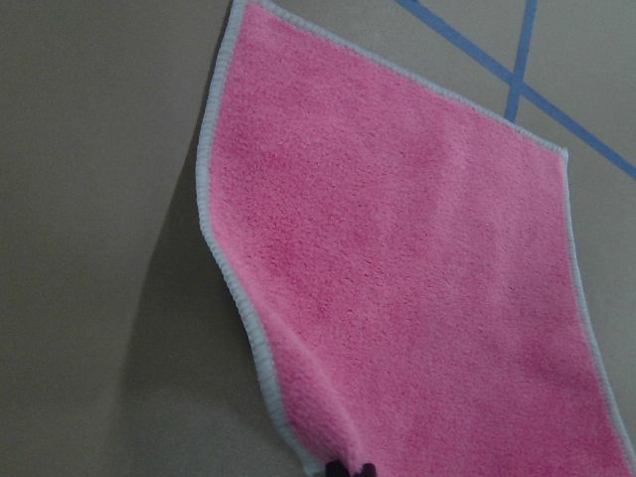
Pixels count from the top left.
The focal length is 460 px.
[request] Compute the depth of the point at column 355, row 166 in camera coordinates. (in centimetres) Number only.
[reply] 24.3
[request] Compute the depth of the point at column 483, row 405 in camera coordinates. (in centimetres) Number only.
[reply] 26.5
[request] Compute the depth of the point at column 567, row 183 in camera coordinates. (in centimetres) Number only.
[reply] 32.1
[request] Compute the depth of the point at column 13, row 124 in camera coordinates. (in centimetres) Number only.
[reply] 18.0
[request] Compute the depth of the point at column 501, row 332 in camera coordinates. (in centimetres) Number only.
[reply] 27.6
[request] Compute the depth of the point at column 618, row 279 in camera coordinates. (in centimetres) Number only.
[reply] 33.9
